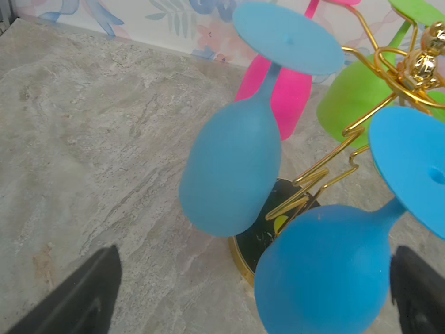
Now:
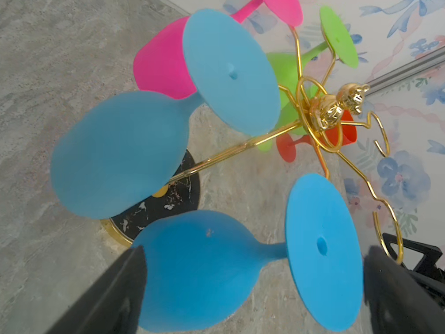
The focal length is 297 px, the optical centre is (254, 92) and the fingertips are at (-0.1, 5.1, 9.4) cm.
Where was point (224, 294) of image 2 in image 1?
[352, 275]
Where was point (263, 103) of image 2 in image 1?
[324, 54]
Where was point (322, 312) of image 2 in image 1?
out of view
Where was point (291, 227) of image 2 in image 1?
[387, 169]
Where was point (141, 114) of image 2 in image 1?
[234, 119]
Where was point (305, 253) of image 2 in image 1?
[418, 189]
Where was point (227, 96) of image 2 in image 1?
[288, 55]
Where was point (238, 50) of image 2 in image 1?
[292, 24]
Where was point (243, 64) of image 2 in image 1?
[298, 33]
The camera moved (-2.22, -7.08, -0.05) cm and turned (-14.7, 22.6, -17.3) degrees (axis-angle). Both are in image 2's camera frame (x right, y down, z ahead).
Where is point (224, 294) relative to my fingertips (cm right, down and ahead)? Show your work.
In image 1: (352, 275)
Lens distortion: small
Corrected for the turn = (352, 275) rotated by (14.7, -22.6, 17.3) degrees = (188, 182)
Disparity in y = 182 − 294 = -112 px
Pixels from centre = 182 − 92 = 90 px
Depth = (focal length × move down − pixels from centre × move ahead) / disparity = (297 × (-7.08) − 90 × (-0.05)) / (-112) = (-2102.76 − (-4.5)) / (-112) = -2098.26 / (-112) = 18.7 cm
Right of the camera ≈ -1.9 cm
Down from the camera ≈ 11.8 cm
Offset = (right, down, depth) − fingertips = (-1.9, 11.8, 18.7) − (-0.1, 5.1, 9.4) = (-1.8, 6.7, 9.3) cm
Between the fingers? no
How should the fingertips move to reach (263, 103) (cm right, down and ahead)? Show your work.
In image 1: (324, 54)
Lens distortion: small
Corrected for the turn = (324, 54) rotated by (14.7, -22.6, 17.3) degrees = (227, -20)
Disparity in y = -20 − 103 = -123 px
Pixels from centre = -20 − 92 = -112 px
Depth = (focal length × move down − pixels from centre × move ahead) / disparity = (297 × (-7.08) − (-112) × (-0.05)) / (-123) = (-2102.76 − 5.6) / (-123) = -2108.36 / (-123) = 17.1 cm
Right of the camera = (x − centre x) × depth / focal length = (263 − 254) × 17.1 / 297 = 0.5 cm
Down from the camera = (y − centre y) × depth / focal length = (103 − 92) × 17.1 / 297 = 0.6 cm
Offset = (right, down, depth) − fingertips = (0.5, 0.6, 17.1) − (-0.1, 5.1, 9.4) = (0.6, -4.5, 7.7) cm
Between the fingers? no
